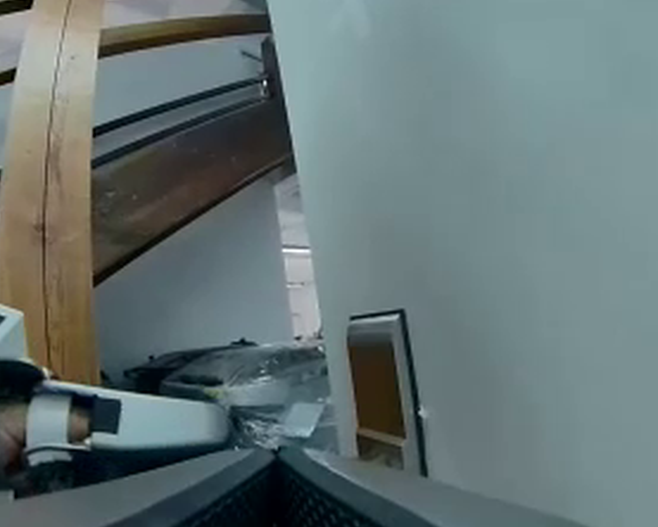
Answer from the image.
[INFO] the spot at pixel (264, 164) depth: 41 in.
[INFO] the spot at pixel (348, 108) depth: 13 in.
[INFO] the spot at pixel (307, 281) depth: 121 in.
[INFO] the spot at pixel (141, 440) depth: 5 in.
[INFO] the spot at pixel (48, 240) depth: 18 in.
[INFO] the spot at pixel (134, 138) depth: 87 in.
